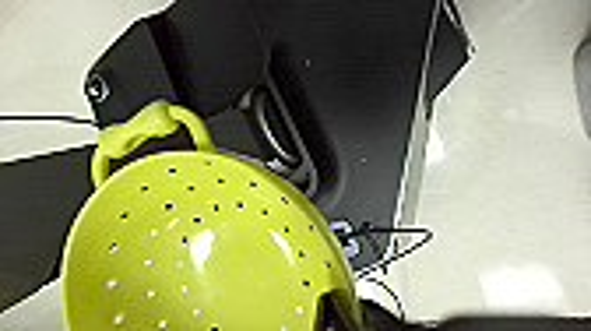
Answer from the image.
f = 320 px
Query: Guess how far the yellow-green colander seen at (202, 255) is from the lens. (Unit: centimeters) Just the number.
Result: 16.4
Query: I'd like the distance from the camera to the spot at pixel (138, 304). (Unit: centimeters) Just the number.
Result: 15.5
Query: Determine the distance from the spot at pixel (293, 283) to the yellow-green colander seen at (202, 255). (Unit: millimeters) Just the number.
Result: 49
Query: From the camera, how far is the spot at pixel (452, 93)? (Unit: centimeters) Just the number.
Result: 65.5
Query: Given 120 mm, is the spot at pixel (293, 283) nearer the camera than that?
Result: No
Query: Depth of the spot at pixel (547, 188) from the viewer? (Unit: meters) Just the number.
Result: 0.639
